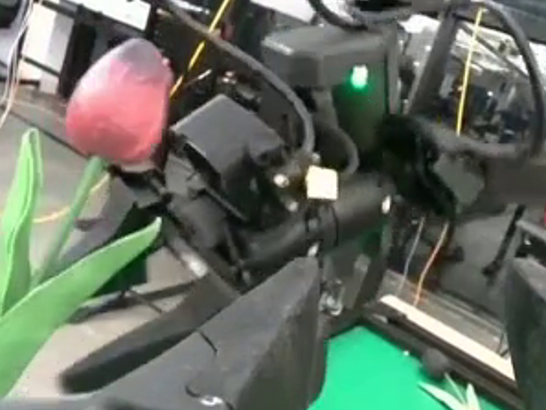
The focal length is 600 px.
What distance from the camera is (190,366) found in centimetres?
6.9

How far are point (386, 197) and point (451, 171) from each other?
4.2 centimetres

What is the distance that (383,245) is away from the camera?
383 millimetres

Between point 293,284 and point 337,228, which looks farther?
point 337,228

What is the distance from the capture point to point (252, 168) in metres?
0.295

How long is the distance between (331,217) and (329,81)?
2.88 inches

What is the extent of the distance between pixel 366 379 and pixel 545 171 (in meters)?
0.418

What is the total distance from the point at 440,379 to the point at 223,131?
2.001 feet

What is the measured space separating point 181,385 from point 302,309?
27mm

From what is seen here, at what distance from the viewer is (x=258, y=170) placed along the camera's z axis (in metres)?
0.293

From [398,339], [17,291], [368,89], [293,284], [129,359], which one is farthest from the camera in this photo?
[398,339]

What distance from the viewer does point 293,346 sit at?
0.084 m

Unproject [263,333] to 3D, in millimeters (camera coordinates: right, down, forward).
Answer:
(-1, 16, 76)

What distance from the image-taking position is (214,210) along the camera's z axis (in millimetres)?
321

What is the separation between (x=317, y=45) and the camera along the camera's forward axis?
315 millimetres

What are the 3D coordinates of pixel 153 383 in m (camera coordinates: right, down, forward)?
(-0.012, 0.019, 0.066)

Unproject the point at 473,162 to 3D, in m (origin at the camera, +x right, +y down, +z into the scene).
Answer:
(0.126, -0.026, 0.359)

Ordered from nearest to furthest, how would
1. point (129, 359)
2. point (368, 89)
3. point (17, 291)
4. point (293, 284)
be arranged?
1. point (293, 284)
2. point (17, 291)
3. point (129, 359)
4. point (368, 89)

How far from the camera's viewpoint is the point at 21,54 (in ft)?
16.494

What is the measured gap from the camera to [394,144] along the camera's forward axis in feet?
1.142

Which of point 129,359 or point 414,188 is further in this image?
point 414,188

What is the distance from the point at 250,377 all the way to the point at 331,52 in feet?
0.867

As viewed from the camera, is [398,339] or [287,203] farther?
[398,339]
